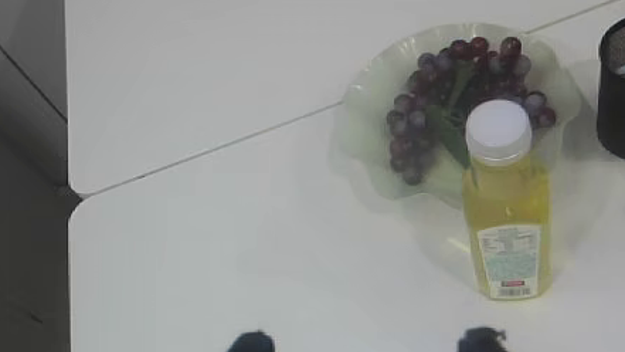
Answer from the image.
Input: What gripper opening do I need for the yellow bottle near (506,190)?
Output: 5.7cm
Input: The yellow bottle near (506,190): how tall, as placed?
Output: 20.3cm
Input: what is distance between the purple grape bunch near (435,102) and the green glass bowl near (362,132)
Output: 7.6cm
